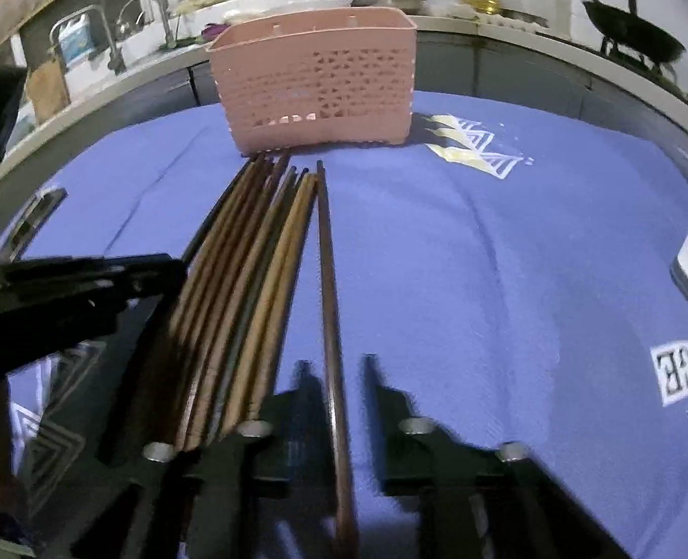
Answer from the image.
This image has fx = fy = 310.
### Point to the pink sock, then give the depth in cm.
I can't answer that: there isn't a pink sock in the photo.

